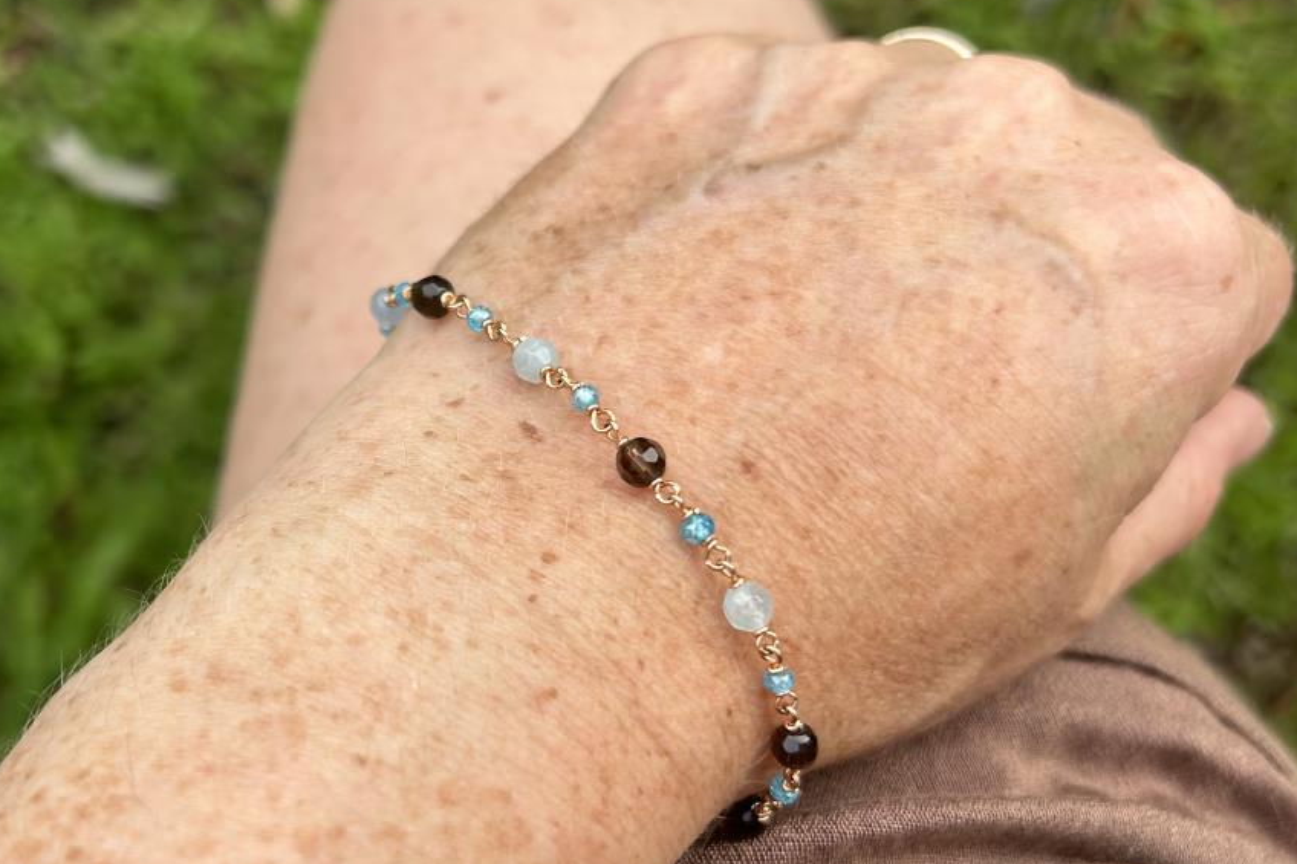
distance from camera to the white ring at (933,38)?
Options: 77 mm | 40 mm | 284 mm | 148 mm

284 mm

